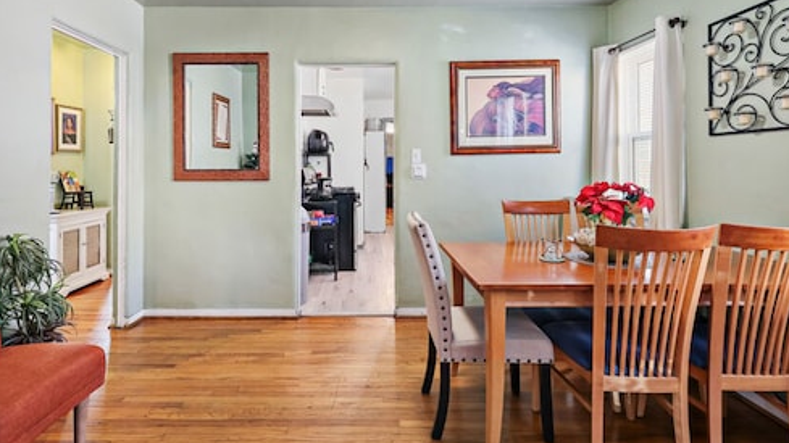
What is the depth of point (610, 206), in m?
2.236
